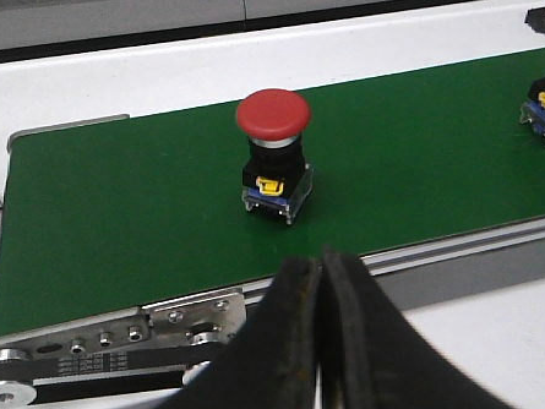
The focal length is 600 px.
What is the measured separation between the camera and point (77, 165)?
0.395 meters

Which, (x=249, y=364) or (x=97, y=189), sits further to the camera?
(x=97, y=189)

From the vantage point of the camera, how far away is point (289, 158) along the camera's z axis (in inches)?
12.53

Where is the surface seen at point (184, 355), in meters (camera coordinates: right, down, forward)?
(-0.046, 0.079, 0.329)

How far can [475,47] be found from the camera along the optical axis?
564 millimetres

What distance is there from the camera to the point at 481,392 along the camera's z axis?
7.1 cm

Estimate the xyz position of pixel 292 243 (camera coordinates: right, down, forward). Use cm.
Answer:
(1.1, 2.2, 34.6)

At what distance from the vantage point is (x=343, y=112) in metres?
0.412

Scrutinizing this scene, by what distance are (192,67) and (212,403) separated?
0.522m

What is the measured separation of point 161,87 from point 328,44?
0.547 feet

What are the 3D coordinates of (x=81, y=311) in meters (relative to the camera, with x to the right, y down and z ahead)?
(-0.098, 0.055, 0.326)

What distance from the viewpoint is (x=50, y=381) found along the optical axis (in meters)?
0.312

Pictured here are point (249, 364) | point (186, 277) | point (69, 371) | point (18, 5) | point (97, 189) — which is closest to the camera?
point (249, 364)

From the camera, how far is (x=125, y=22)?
57.9cm

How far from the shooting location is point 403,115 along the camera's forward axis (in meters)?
0.407

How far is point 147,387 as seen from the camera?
0.346 meters

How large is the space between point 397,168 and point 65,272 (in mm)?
203

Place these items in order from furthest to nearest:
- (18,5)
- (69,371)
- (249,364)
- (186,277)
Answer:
(18,5) → (186,277) → (69,371) → (249,364)

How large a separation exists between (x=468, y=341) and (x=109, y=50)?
0.422 meters

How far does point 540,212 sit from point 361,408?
1.033ft

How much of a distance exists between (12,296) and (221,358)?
28.6cm

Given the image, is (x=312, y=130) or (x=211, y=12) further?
(x=211, y=12)

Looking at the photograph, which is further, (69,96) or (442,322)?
(69,96)
